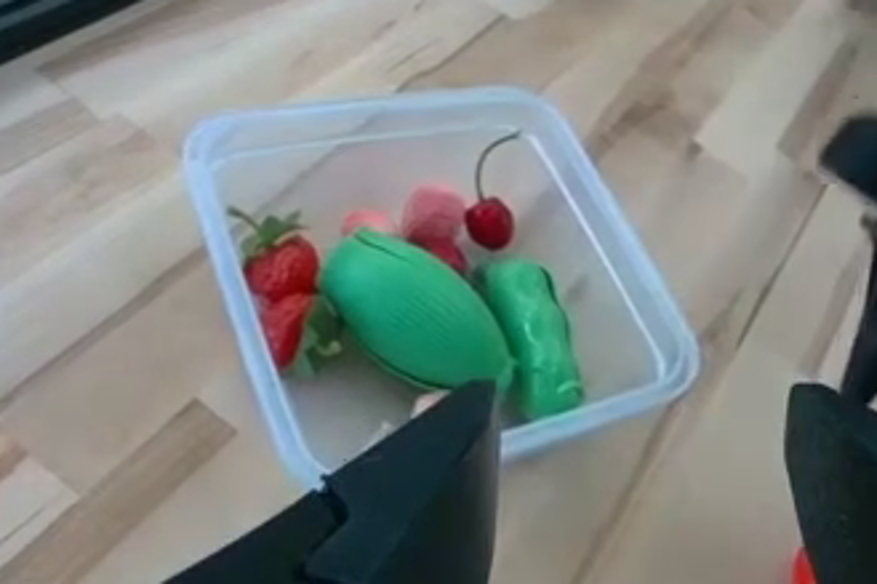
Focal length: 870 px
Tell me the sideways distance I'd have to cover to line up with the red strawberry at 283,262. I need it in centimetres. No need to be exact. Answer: left: 13
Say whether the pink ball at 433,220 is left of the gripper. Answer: Yes
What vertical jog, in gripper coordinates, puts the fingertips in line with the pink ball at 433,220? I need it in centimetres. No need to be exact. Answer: down: 6
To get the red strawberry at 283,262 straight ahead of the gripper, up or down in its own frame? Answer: down
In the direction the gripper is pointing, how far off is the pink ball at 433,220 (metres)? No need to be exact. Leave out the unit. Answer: 0.29
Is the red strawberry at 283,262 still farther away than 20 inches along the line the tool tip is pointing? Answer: No
